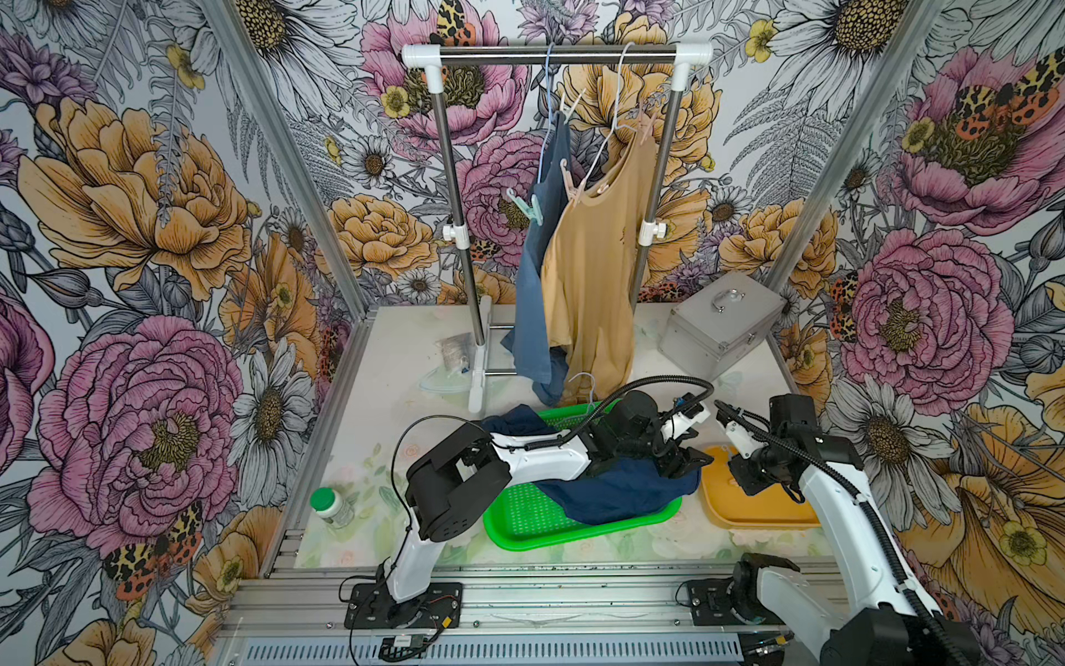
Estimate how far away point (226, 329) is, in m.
0.749
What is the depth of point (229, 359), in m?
0.761
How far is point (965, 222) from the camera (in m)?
0.674
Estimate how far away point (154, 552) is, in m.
0.611
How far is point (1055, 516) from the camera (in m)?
0.558
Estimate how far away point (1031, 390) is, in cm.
58.7
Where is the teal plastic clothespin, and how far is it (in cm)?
(532, 211), 63.2 cm
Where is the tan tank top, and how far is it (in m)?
(594, 236), 0.696 m
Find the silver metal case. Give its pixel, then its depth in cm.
(708, 334), 97.1 cm
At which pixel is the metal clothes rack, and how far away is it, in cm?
(684, 57), 59.9 cm
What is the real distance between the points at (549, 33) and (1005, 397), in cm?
94.3
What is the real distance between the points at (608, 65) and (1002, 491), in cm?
95.2
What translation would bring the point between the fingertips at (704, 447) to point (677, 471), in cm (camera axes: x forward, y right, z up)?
-5.7, -6.8, -2.7
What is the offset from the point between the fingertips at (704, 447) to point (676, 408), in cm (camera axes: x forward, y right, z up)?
-9.2, -8.1, 8.7
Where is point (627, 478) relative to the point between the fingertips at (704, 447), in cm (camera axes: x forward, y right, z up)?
2.7, -13.8, -6.5
